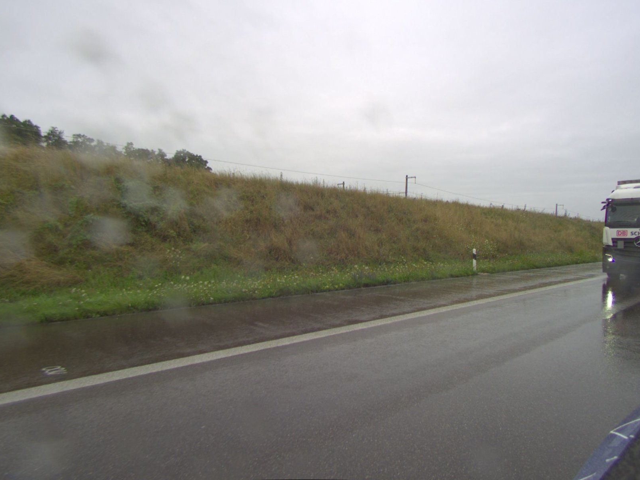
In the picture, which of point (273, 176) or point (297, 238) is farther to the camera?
point (273, 176)

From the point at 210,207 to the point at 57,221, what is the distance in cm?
532

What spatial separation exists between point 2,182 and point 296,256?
9.71 metres

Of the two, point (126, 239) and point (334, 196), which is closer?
point (126, 239)

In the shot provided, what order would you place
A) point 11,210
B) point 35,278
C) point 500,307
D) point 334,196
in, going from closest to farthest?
point 500,307 → point 35,278 → point 11,210 → point 334,196

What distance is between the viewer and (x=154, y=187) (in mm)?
15226

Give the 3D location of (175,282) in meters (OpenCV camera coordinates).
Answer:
(-4.10, 1.16, 11.12)

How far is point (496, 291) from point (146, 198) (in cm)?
1160

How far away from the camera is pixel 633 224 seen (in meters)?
15.5

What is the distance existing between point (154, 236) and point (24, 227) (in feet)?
11.4

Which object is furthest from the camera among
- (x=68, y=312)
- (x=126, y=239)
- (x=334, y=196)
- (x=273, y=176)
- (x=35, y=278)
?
(x=334, y=196)

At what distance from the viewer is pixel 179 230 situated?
13.5 metres

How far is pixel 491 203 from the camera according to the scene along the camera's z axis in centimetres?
3714

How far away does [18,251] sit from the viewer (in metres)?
9.96

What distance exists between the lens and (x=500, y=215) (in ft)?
113

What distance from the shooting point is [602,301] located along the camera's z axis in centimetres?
944

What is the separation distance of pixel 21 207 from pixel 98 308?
233 inches

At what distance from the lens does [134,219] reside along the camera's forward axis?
12.7 m

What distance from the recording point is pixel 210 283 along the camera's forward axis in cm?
957

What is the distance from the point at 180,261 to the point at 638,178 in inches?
753

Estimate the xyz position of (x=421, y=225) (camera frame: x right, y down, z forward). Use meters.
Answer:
(6.02, -0.81, 23.80)

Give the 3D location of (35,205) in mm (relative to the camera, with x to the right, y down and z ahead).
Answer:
(-8345, -979, 11342)

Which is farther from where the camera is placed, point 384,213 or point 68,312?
point 384,213
